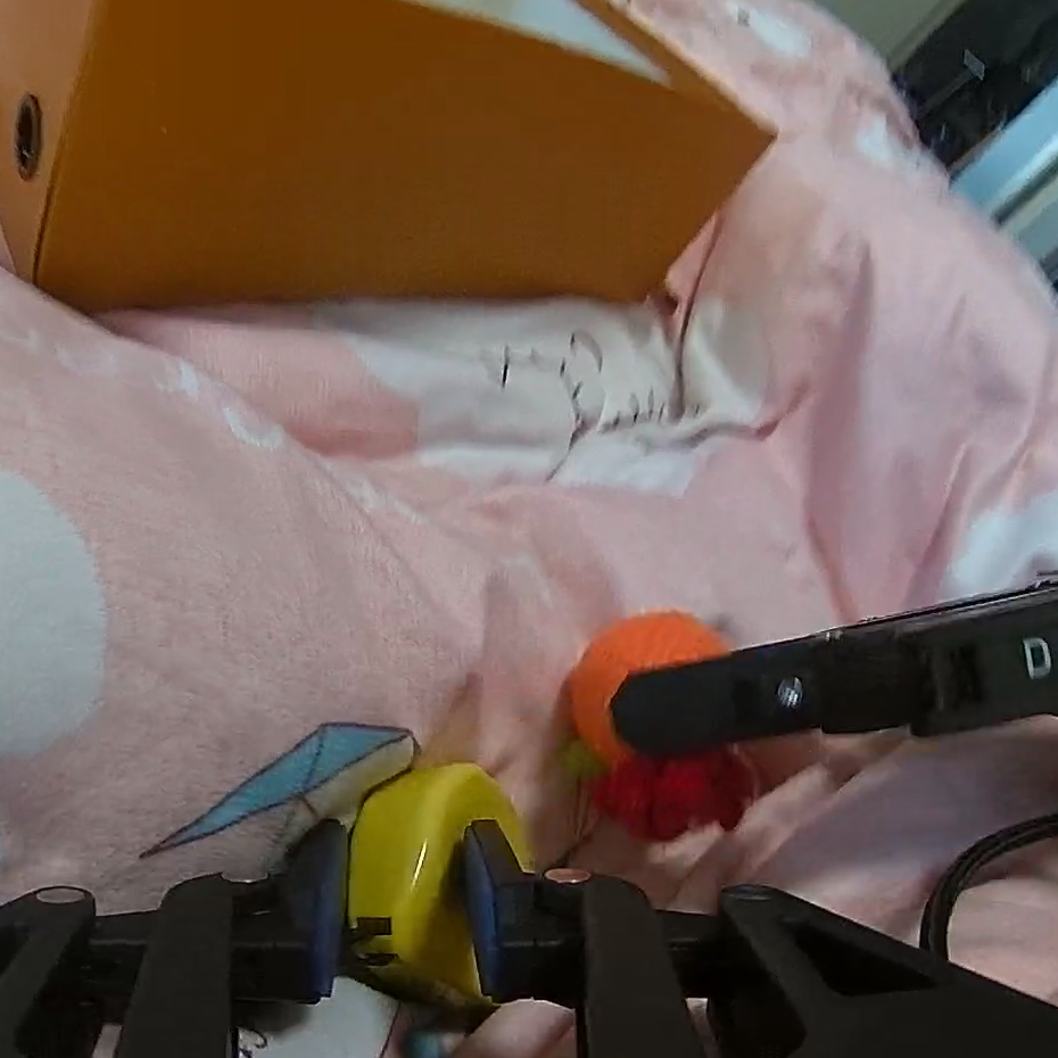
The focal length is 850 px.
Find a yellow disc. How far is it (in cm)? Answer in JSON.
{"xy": [407, 912], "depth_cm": 13.2}
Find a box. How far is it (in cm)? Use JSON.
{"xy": [369, 96], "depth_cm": 20.3}
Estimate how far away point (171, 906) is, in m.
0.093
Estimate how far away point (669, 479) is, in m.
0.320
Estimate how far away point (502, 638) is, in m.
0.188
